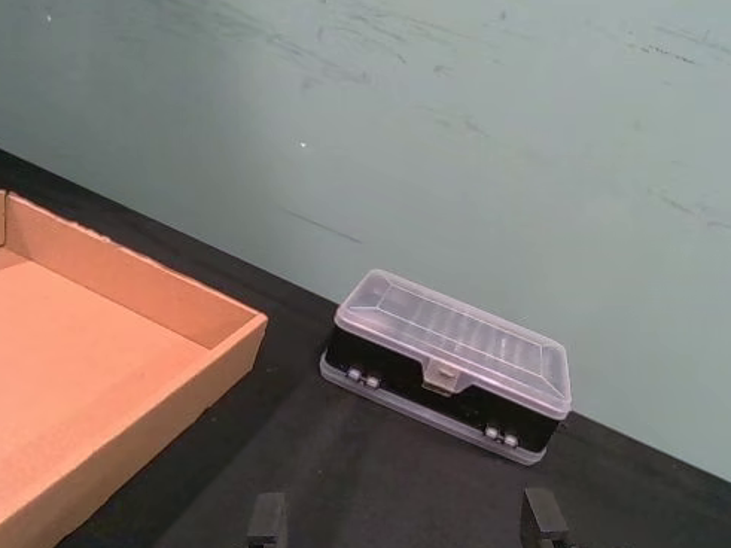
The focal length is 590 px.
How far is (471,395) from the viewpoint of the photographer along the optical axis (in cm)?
36.2

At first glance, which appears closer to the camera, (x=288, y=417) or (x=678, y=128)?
(x=288, y=417)

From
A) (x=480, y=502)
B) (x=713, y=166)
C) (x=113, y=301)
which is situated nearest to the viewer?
(x=480, y=502)

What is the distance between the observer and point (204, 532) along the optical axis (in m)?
0.248

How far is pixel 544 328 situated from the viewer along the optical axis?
70.3cm

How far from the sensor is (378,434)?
35.1 centimetres

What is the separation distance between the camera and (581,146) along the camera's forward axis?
63.1cm

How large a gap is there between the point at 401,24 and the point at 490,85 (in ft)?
0.391

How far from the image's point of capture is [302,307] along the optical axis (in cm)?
45.7

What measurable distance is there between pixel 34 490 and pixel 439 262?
0.574 m

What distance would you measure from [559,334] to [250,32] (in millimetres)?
517

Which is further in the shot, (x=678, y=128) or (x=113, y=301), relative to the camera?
(x=678, y=128)

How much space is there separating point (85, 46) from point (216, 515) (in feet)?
2.443

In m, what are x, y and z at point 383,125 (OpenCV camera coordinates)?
(0.021, -0.172, 0.695)

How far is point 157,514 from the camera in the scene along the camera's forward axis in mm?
248

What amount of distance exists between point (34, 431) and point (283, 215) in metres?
0.531

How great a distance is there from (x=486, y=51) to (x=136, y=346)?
48.1cm

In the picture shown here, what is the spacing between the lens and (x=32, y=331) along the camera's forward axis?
1.080 ft

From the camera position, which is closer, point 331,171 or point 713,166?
point 713,166

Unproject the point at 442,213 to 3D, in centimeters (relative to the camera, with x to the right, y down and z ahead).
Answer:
(9.2, -7.1, 70.3)

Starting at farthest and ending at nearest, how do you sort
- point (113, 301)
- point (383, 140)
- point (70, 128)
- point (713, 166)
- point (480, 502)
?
point (70, 128) > point (383, 140) > point (713, 166) > point (113, 301) > point (480, 502)

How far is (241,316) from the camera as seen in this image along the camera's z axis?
35.7 centimetres

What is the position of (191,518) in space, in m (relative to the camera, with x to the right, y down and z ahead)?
(-0.077, 0.108, 0.253)
